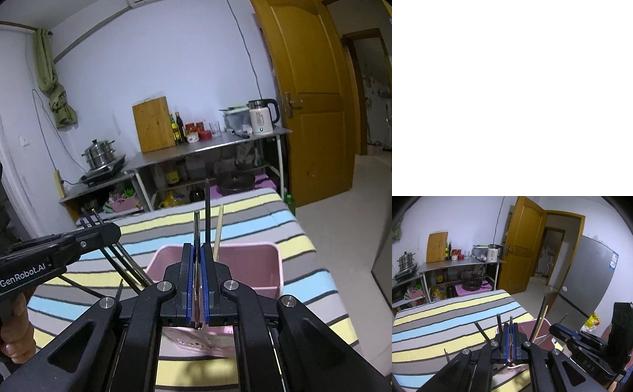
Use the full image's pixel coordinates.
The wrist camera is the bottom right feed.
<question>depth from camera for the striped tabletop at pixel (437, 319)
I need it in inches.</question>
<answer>Its depth is about 11.9 in.</answer>
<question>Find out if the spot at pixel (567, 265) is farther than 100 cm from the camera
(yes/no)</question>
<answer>yes</answer>
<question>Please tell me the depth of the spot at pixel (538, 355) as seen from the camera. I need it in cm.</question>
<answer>Close to 6.3 cm.</answer>
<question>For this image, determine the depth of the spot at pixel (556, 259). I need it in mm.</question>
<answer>2397 mm.</answer>
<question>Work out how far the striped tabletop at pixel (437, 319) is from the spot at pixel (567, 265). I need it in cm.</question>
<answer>Approximately 292.2 cm.</answer>
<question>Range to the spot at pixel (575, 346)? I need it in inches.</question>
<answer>Looks like 3.5 in.</answer>
